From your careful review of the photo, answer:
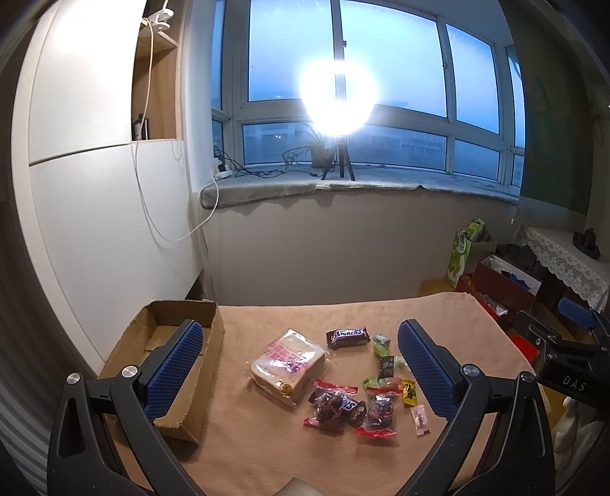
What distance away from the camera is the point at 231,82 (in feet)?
3.810

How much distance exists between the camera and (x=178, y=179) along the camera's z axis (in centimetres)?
68.9

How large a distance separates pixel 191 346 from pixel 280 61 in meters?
1.690

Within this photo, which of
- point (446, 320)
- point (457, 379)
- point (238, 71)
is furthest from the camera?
point (238, 71)

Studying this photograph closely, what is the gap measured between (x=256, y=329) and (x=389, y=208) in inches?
25.95

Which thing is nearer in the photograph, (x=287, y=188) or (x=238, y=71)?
(x=287, y=188)

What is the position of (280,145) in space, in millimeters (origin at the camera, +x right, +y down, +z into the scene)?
(-127, -707, 1412)

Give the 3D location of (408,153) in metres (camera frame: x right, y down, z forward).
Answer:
(0.778, -0.723, 1.457)

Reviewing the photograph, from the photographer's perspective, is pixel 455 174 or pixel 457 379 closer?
pixel 457 379

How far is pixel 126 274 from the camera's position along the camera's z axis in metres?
0.430

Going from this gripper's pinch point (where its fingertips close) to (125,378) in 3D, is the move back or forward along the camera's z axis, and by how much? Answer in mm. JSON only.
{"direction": "back", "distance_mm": 72}

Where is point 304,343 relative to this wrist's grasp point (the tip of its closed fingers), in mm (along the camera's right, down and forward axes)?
(6, 111, 234)

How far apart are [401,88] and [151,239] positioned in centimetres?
174.1

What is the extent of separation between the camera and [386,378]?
315 millimetres

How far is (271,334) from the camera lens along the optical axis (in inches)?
16.61

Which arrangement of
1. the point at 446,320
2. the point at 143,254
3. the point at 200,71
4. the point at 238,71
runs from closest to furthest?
the point at 446,320 < the point at 143,254 < the point at 200,71 < the point at 238,71

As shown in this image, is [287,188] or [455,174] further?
[455,174]

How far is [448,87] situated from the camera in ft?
3.851

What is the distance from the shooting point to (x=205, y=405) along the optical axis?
26.7cm

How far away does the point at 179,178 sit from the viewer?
0.695m

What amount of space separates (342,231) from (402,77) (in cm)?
134.7

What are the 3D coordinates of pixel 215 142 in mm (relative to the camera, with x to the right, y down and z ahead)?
(-509, -672, 1236)

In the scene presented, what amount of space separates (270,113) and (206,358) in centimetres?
145.6

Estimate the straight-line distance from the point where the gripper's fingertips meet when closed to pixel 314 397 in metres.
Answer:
0.225

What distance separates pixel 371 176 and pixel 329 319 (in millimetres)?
757

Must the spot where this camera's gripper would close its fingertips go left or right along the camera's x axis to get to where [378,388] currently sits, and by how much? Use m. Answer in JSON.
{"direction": "right", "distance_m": 0.114}

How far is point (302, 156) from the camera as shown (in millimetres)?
1277
